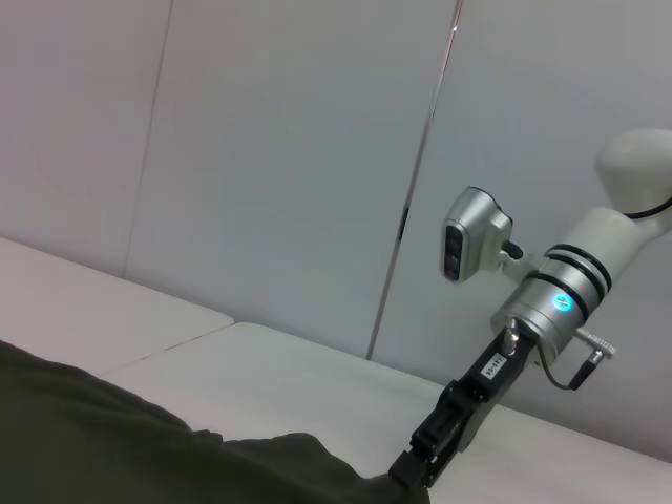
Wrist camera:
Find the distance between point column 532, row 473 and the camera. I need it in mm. 579 mm
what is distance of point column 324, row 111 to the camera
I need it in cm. 78 cm
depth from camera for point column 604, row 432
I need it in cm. 71 cm
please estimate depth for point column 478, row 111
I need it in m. 0.72 m
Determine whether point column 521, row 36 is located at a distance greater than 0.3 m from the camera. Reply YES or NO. YES
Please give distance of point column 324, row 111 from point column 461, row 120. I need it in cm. 16 cm
